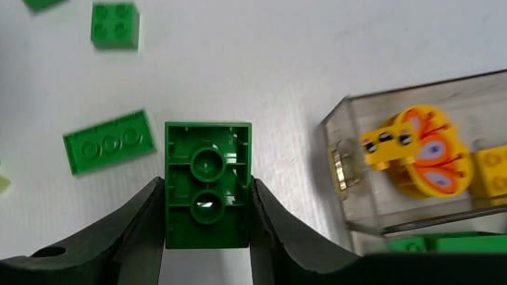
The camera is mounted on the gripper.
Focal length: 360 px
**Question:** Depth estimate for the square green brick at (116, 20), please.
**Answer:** It's about 27.2 cm away.

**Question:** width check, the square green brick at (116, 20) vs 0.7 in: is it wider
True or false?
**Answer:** True

